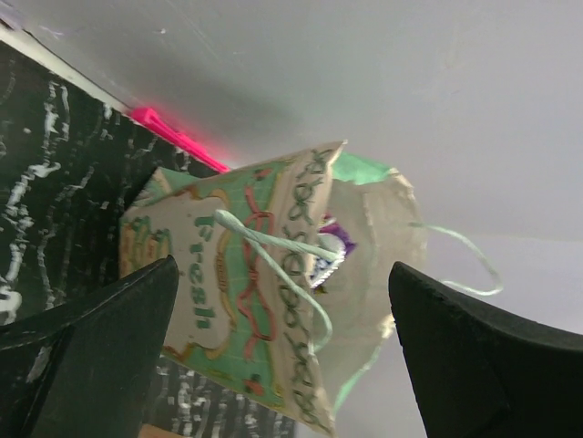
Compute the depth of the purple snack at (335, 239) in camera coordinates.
32 cm

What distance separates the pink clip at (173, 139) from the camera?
40 cm

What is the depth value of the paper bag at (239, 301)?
24 cm

